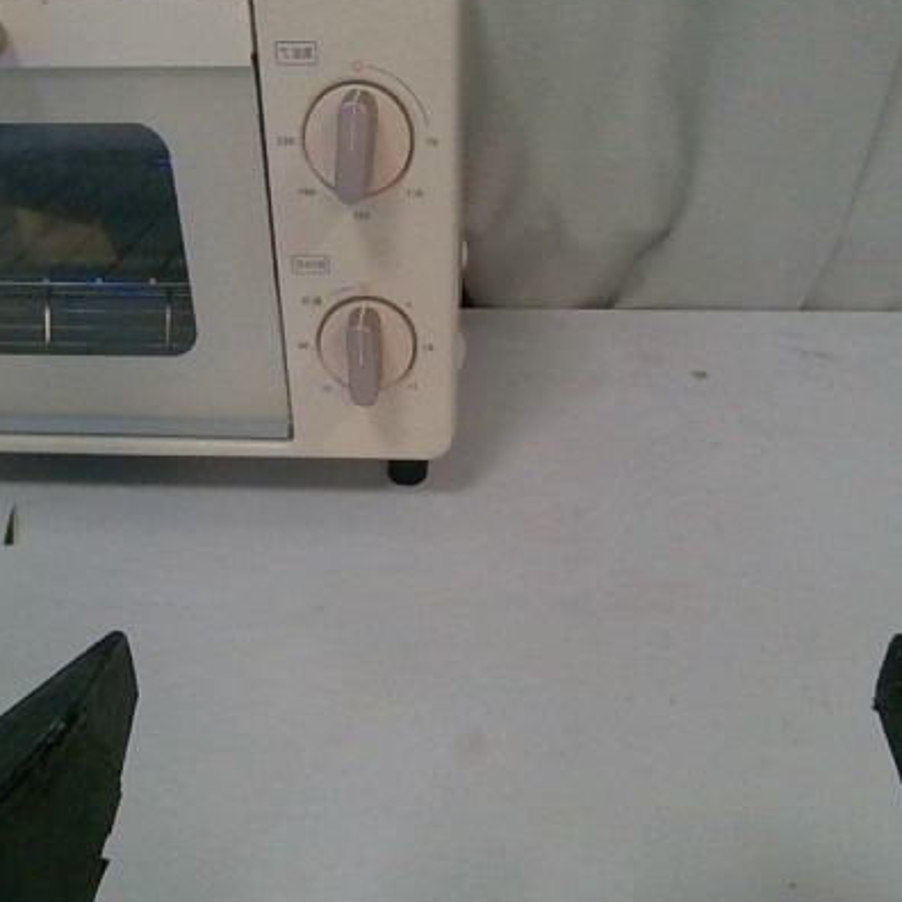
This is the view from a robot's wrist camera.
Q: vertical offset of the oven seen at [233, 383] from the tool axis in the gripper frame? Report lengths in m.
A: 0.081 m down.
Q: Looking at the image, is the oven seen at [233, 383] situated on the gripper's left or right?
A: Left.
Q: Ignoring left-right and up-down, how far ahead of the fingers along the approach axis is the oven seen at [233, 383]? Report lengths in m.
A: 0.237 m.
